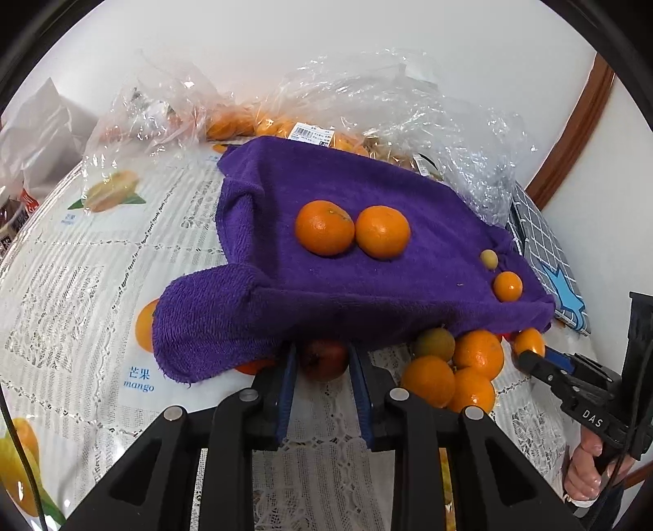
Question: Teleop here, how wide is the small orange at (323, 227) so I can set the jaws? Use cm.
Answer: 4.1 centimeters

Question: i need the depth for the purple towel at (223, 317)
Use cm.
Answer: 9.4 centimeters

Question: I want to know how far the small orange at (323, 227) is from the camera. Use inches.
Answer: 6.2 inches

